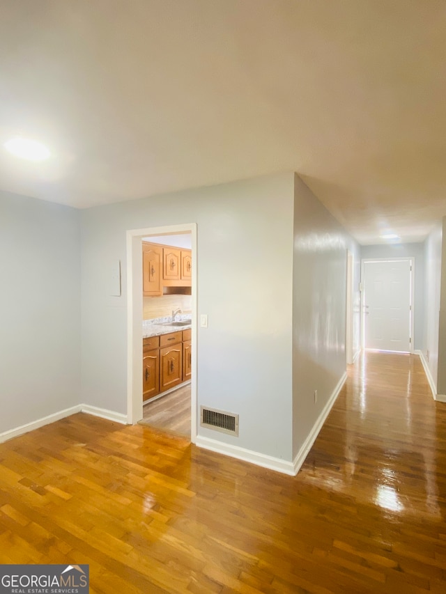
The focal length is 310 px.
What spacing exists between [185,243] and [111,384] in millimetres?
2713

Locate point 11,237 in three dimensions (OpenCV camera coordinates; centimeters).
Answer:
(-204, -58, 297)

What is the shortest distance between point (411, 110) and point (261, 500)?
2.49 m

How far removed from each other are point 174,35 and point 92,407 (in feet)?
11.8

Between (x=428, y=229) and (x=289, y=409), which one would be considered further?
(x=428, y=229)

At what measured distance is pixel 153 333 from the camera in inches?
154

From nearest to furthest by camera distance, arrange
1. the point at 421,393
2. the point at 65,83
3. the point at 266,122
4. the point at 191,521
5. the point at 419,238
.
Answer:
the point at 65,83, the point at 266,122, the point at 191,521, the point at 421,393, the point at 419,238

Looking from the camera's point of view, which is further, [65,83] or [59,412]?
[59,412]

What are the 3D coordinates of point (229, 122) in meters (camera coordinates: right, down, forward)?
(0.04, -0.93, 1.64)

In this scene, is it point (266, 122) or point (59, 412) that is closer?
point (266, 122)

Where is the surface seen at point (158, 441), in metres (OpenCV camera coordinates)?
(-0.62, 1.38, 2.95)

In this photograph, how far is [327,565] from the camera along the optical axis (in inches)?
64.4

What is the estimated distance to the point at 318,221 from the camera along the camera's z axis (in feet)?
10.2

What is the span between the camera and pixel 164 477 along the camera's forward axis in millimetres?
2383

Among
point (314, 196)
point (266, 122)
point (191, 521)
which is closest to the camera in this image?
point (266, 122)

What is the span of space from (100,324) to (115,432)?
1164 mm

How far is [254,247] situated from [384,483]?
2063mm

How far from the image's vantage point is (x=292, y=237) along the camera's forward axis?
2.36 metres

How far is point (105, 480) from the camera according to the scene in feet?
7.68

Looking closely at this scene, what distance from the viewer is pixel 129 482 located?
91.3 inches

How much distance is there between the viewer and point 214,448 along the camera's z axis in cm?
276

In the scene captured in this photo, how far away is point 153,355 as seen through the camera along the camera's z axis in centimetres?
393

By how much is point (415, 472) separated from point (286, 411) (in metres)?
1.17
